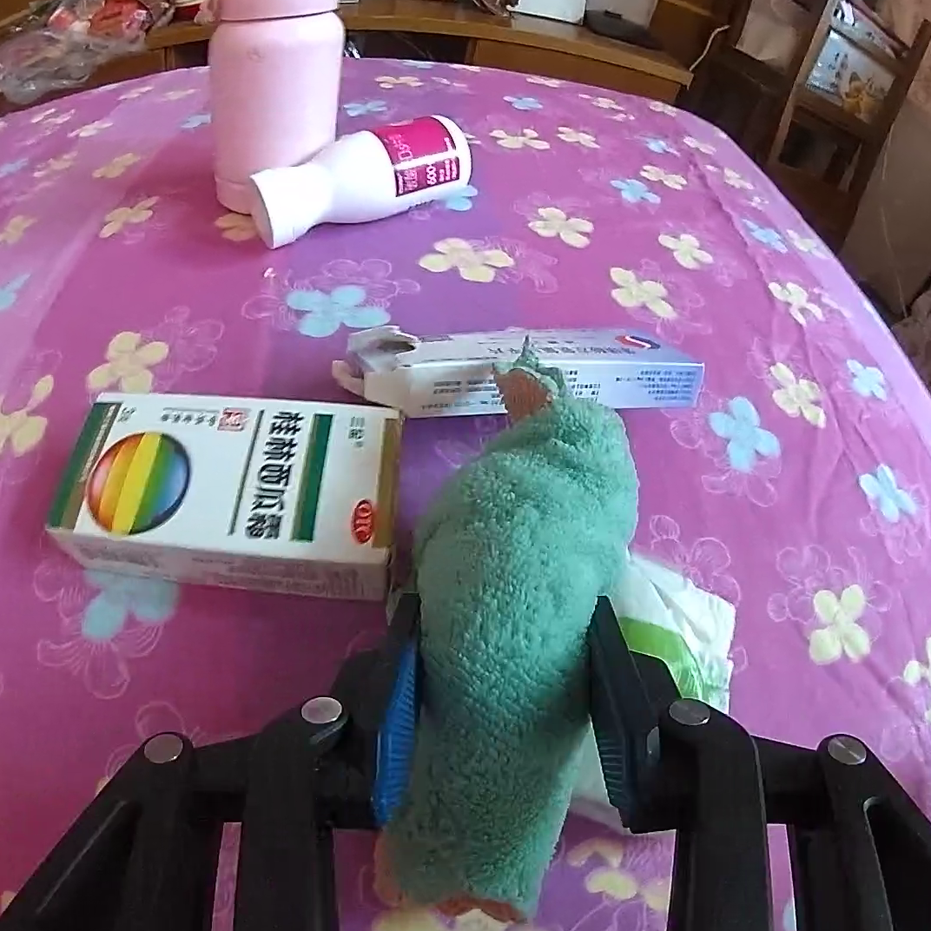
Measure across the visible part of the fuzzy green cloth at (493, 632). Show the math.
Real span ≈ 3.4 cm
Endpoints: (419, 616), (586, 653)
Span in the image = √((586 − 419)² + (653 − 616)²) = 171 px
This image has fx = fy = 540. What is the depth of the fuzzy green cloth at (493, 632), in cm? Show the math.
Distance = focal length × real span ÷ span in the image = 540 × 3.4 ÷ 171 = 10.7 cm
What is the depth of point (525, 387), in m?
0.141
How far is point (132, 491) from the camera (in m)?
0.121
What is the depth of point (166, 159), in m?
0.265
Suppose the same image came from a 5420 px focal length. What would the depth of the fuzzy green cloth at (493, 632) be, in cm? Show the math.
Distance = focal length × real span ÷ span in the image = 5420 × 3.4 ÷ 171 = 107.8 cm
